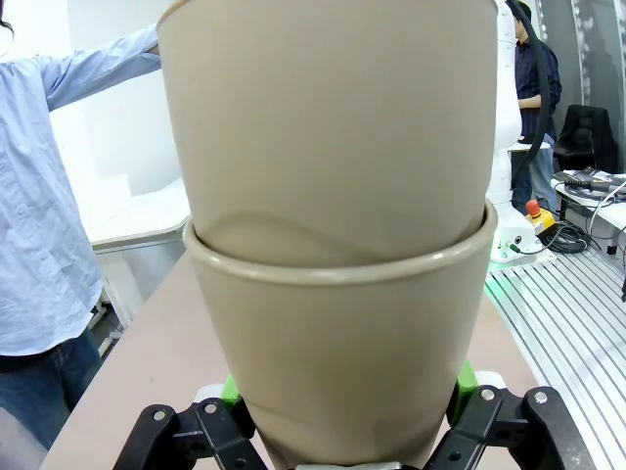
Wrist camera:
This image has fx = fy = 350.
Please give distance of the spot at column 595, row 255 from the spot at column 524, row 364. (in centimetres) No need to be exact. 65 cm
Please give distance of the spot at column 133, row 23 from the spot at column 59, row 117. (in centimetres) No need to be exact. 101 cm
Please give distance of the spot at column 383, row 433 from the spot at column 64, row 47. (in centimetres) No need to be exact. 222 cm
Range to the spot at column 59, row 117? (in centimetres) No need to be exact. 154 cm
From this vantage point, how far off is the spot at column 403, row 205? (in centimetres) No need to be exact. 6 cm
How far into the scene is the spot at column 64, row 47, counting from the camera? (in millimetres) 1394 mm
